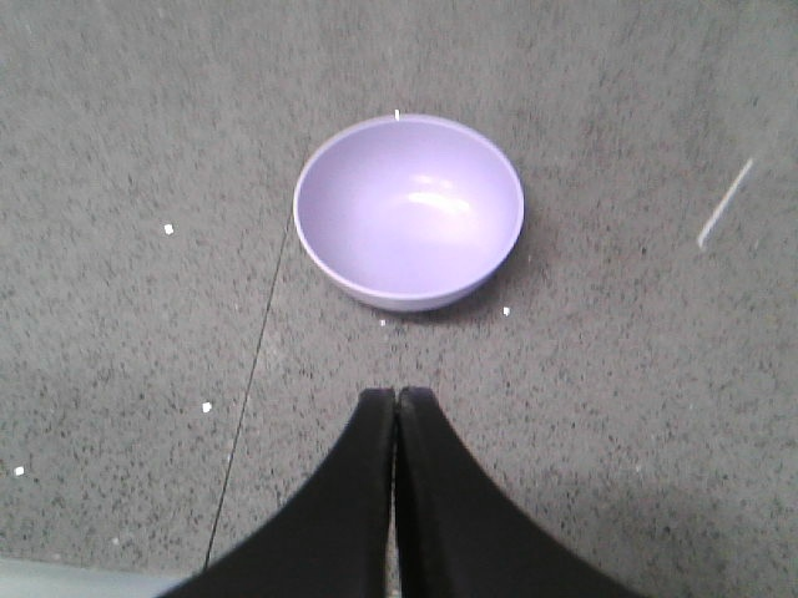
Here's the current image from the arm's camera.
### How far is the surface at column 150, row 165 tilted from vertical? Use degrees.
90

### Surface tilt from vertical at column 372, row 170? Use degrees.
31

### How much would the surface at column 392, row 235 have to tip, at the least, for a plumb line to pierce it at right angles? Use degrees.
4

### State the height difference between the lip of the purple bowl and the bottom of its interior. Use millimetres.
47

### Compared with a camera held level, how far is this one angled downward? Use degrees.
61

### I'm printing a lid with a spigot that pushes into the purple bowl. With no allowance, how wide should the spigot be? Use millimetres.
125

